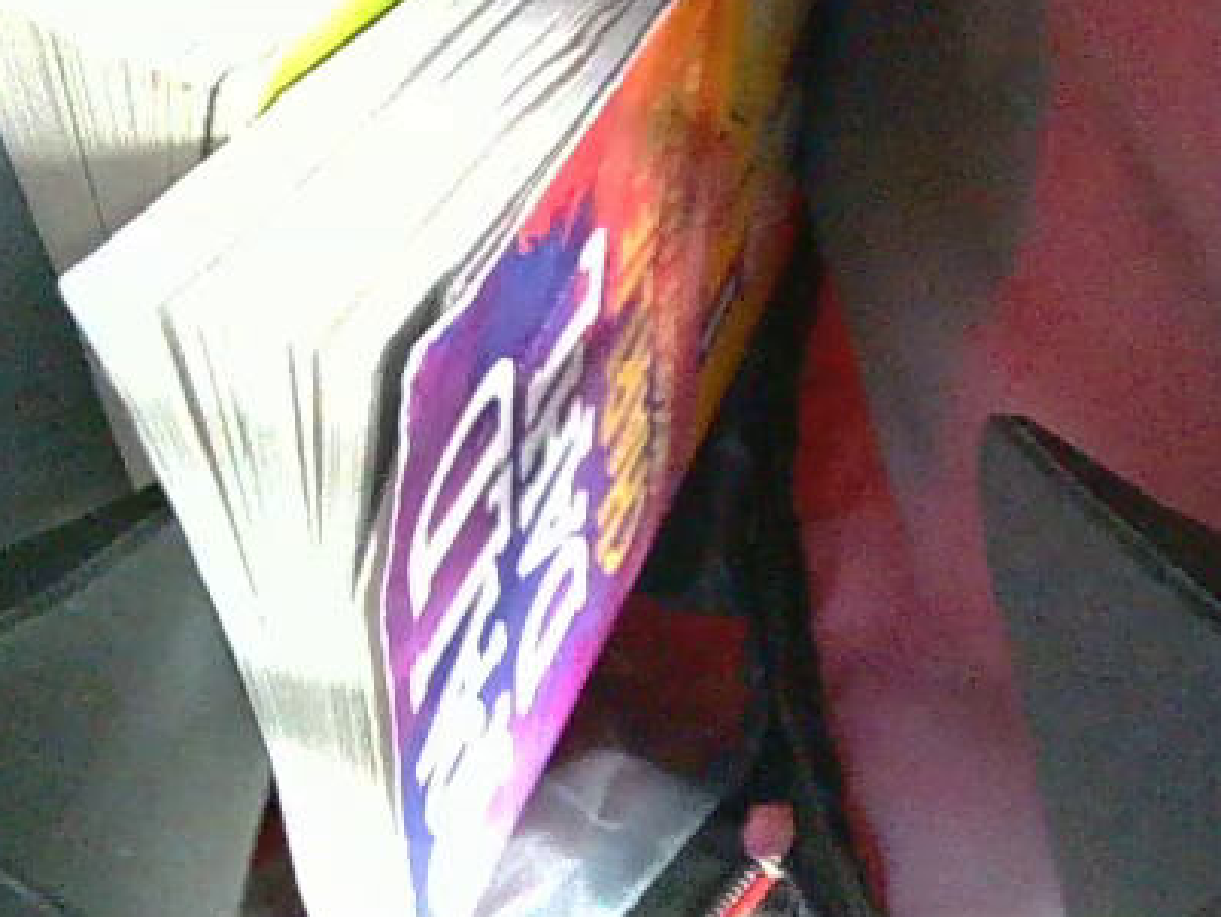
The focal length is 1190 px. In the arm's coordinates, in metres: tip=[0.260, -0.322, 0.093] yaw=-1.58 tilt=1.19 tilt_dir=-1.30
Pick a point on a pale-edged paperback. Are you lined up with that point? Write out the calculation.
Pale-edged paperback: pixel (271, 1)
Going straight down, the gripper lands at: (606, 428)
Offset right in the picture ≈ -0.018 m
Offset up in the picture ≈ 0.060 m
Picture right, in the arm's axes = (cos(yaw), sin(yaw)) = (cos(-1.58), sin(-1.58)) = (-0.009, -1.000)
Picture up, in the arm's axes = (-sin(yaw), cos(yaw)) = (1.000, -0.009)
Move = offset right * picture right + offset up * picture up = -0.018 * (-0.009, -1.000) + 0.060 * (1.000, -0.009) = (0.060, 0.017) m
Target = tip + move = (0.260, -0.322) + (0.060, 0.017) = (0.320, -0.305) m
Length of the move = sqrt(0.060^2 + 0.017^2) = 0.062 m
Lined up (within 0.02 m)? 0.062 >= 0.02, so no
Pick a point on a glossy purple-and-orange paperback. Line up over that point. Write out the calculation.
Glossy purple-and-orange paperback: pixel (608, 277)
Going straight down, the gripper lands at: (606, 428)
Offset right in the picture ≈ -0.003 m
Offset up in the picture ≈ 0.026 m
Picture right, in the arm's axes = (cos(yaw), sin(yaw)) = (cos(-1.58), sin(-1.58)) = (-0.009, -1.000)
Picture up, in the arm's axes = (-sin(yaw), cos(yaw)) = (1.000, -0.009)
Move = offset right * picture right + offset up * picture up = -0.003 * (-0.009, -1.000) + 0.026 * (1.000, -0.009) = (0.026, 0.003) m
Target = tip + move = (0.260, -0.322) + (0.026, 0.003) = (0.286, -0.319) m
Length of the move = sqrt(0.026^2 + 0.003^2) = 0.026 m
Lined up to begin with (within 0.02 m)? 0.026 >= 0.02, so no
